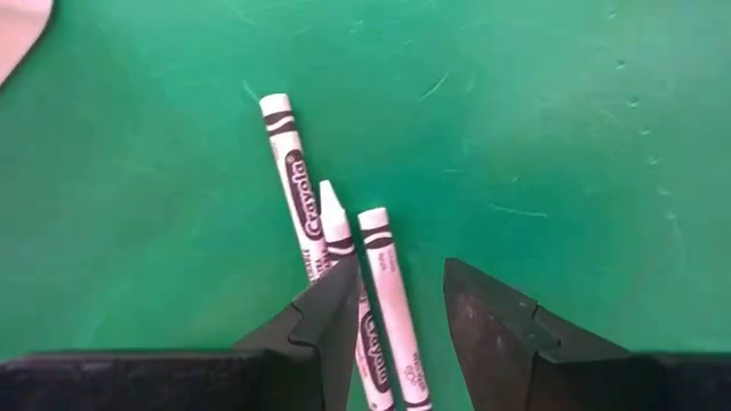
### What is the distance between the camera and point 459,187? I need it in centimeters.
11.4 centimeters

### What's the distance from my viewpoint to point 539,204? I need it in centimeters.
11.1 centimeters

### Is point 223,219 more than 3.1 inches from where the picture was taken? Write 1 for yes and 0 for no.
1

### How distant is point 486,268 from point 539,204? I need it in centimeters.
2.6 centimeters

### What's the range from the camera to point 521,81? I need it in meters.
0.106 meters

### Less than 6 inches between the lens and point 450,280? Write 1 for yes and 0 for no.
1

